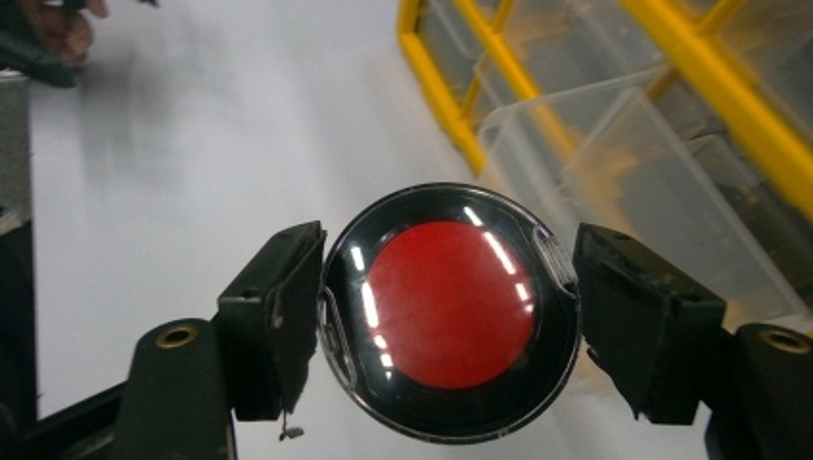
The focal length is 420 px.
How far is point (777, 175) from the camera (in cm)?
16.2
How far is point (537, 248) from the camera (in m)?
0.08
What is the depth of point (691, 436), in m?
0.32
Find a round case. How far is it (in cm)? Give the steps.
Pixel: (447, 319)
Endpoints: (319, 313), (578, 313)
Span in pixels = 578 - 319 = 259 px
Real span: about 5.0 cm
Depth = focal length * real span / span in pixels = 420 * 5.0 / 259 = 8.1 cm
